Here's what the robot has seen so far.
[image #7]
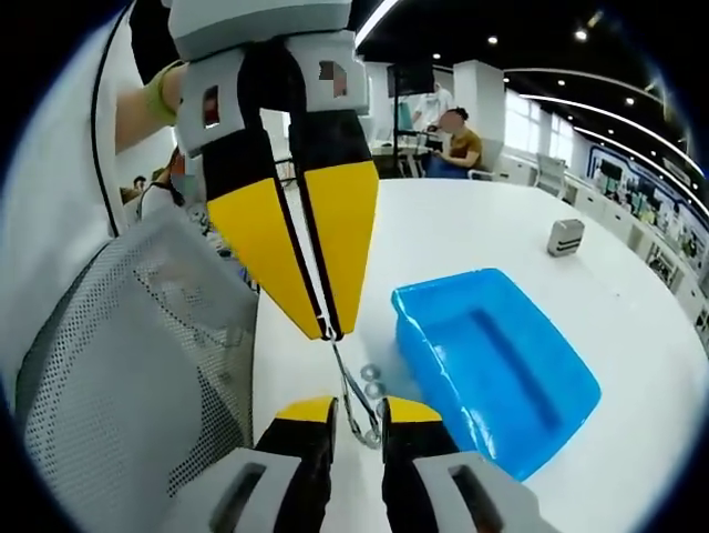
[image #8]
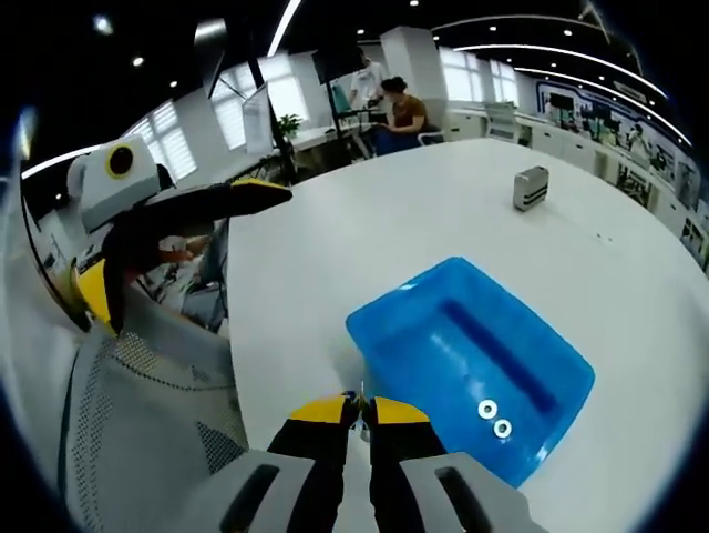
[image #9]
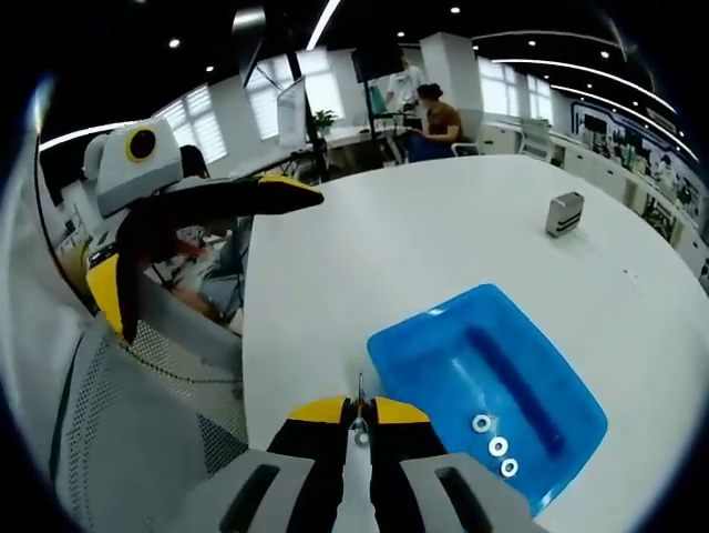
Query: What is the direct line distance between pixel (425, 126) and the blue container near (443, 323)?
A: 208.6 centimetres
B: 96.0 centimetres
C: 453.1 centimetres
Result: A
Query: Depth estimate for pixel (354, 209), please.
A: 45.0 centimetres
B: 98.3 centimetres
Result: A
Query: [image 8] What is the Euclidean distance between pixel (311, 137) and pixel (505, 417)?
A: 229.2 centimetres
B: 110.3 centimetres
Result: A
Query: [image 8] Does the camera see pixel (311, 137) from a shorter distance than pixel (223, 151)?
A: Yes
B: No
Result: A
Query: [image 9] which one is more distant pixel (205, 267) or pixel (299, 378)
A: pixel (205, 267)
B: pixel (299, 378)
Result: A
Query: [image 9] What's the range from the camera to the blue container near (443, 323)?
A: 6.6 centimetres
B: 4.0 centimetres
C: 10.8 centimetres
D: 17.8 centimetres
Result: D
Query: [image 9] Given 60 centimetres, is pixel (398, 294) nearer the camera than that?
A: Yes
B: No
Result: A
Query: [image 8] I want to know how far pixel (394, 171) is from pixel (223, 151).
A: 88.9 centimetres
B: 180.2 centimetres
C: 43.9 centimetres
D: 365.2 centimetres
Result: D
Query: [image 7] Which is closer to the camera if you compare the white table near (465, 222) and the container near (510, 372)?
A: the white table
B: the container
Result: B
